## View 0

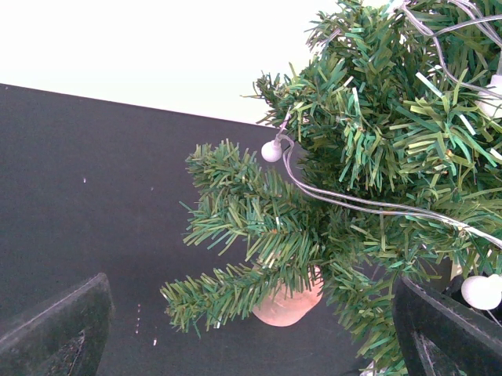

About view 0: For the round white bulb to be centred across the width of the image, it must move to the left.
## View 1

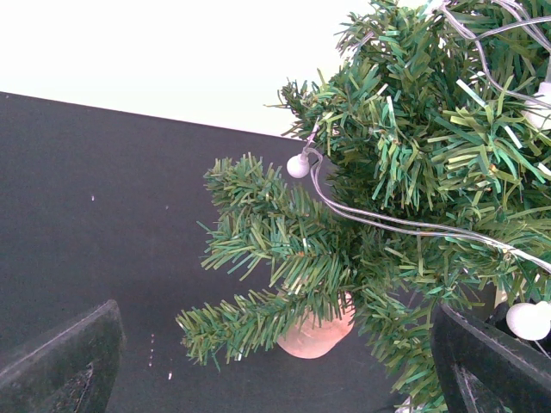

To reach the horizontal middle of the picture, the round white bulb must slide left.
